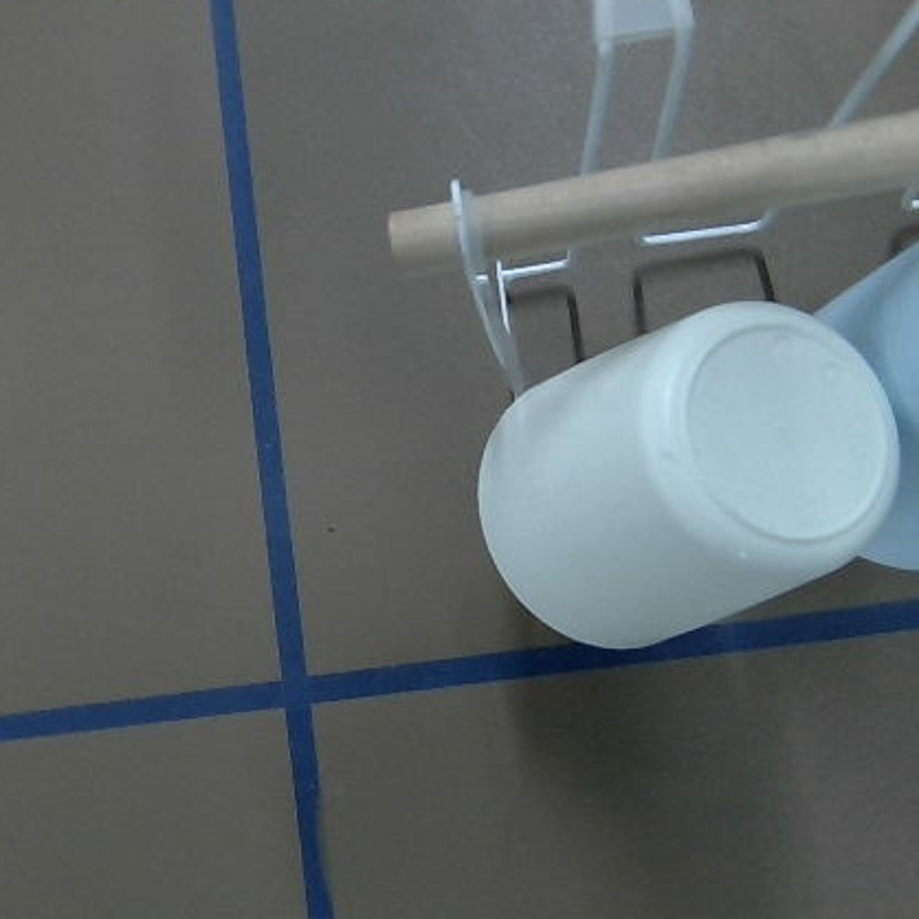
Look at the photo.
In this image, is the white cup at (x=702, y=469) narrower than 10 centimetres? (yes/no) yes
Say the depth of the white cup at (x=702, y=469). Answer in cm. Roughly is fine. 19 centimetres
